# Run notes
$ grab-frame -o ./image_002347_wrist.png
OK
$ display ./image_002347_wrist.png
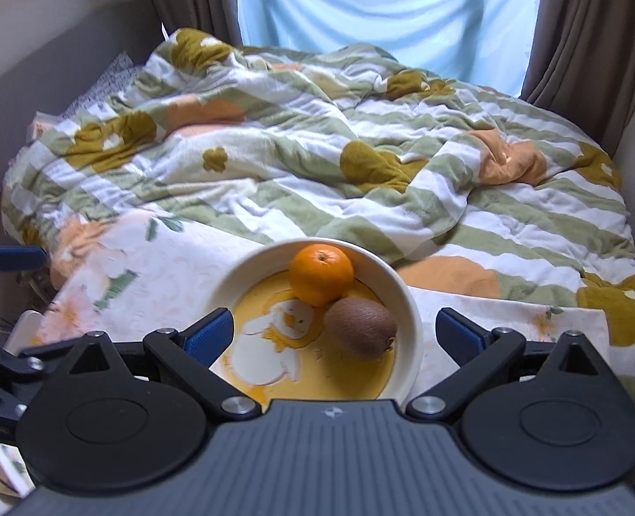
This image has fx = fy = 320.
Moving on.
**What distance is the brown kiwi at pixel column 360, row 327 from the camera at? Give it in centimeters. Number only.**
25.1

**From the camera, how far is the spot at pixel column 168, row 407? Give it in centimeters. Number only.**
5.5

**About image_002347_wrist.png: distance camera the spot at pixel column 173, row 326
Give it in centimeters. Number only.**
30.4

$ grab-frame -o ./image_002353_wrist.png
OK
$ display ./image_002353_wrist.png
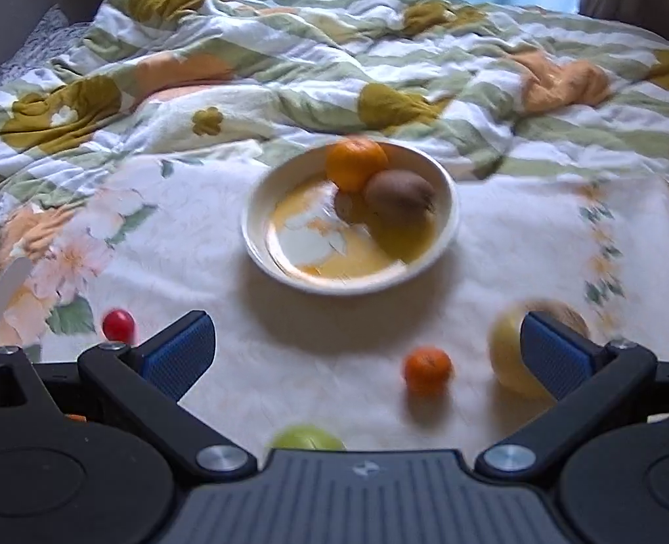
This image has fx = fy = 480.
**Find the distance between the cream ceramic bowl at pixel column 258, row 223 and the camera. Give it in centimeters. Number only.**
44.7

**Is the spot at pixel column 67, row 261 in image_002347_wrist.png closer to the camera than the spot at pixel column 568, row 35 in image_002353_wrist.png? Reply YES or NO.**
YES

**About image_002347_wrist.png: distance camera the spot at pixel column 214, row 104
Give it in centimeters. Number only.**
76.8

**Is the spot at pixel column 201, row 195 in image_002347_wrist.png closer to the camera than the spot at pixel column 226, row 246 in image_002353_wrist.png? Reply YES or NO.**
NO

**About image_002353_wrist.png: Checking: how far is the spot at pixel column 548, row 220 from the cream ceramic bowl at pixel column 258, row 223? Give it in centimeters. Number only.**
27.0

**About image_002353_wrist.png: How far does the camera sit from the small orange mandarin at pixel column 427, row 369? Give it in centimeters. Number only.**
32.7

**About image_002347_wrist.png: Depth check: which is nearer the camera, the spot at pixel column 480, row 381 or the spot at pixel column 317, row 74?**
spot at pixel column 480, row 381

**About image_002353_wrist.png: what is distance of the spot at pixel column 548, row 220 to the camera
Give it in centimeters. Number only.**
42.6

